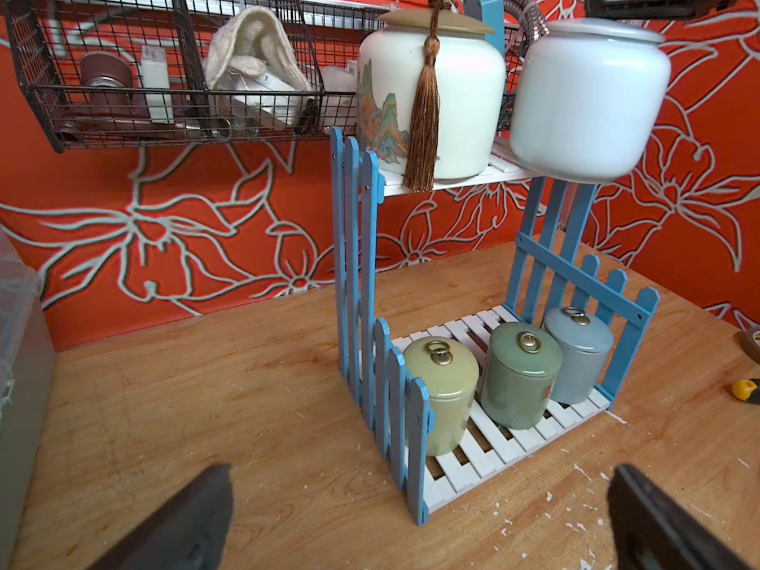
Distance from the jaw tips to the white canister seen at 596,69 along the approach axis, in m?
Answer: 0.255 m
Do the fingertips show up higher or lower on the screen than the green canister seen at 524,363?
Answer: lower
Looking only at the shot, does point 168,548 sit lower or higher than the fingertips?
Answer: lower
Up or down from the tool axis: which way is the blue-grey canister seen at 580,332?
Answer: down
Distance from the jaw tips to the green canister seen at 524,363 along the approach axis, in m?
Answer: 0.247 m
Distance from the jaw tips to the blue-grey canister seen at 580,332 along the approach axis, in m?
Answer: 0.295 m
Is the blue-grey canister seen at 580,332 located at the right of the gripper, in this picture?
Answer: yes
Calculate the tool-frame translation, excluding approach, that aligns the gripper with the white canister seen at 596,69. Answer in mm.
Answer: 135 mm to the right / 83 mm up
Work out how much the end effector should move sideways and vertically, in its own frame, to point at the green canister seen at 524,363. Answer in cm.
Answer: 11.3 cm to the right / 17.5 cm down
